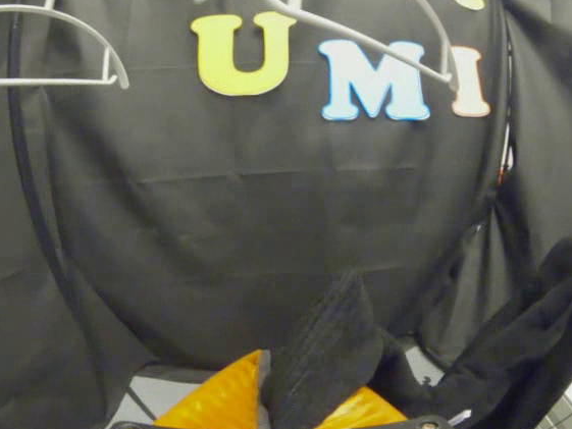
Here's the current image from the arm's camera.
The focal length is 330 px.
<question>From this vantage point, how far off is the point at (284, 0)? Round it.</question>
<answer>34 in, roughly.</answer>
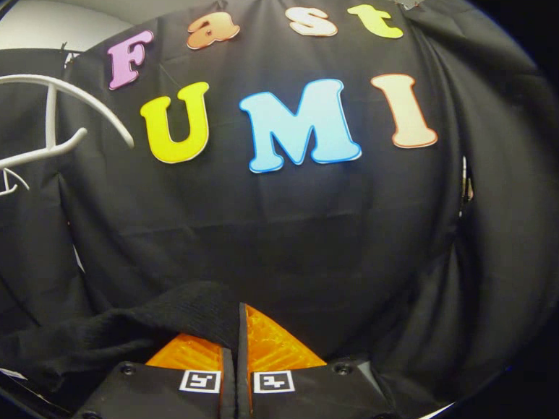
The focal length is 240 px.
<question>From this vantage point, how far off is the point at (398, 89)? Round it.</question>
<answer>23 in, roughly.</answer>
